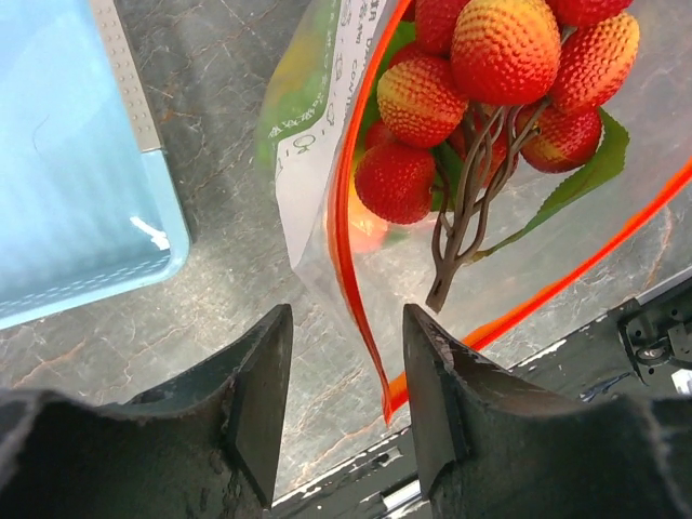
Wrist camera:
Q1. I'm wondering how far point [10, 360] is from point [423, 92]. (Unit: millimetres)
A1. about 321 mm

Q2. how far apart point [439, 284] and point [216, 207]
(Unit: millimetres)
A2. about 185 mm

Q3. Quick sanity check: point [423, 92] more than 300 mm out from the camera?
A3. nope

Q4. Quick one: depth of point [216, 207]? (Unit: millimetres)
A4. about 299 mm

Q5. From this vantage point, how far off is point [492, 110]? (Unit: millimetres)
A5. about 154 mm

